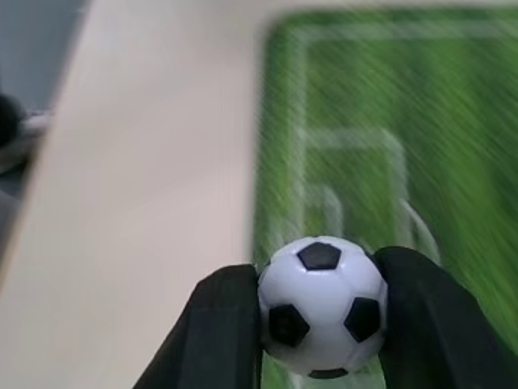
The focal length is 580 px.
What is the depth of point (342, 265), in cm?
8.8
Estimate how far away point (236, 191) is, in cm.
17.7
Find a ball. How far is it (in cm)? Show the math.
Location: (320, 284)
Edge pixels: (323, 236), (323, 378)
Apparent span = 378 − 236 = 142 px
Real span ≈ 2.2 cm
Depth = focal length × real span ÷ apparent span = 580 × 2.2 ÷ 142 = 9.0 cm
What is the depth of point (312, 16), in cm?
21.3
